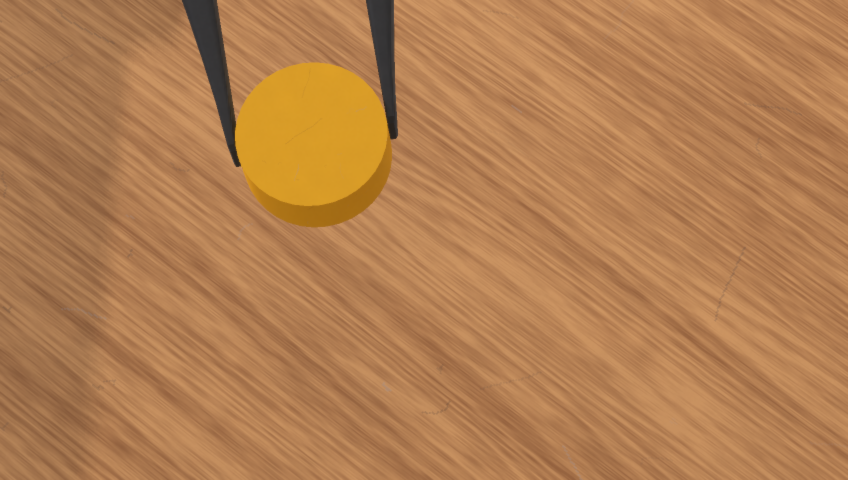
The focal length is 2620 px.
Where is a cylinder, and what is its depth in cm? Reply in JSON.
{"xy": [314, 144], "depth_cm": 78.8}
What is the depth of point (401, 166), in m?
1.037
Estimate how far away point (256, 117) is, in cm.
79.2
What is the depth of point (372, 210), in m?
1.030
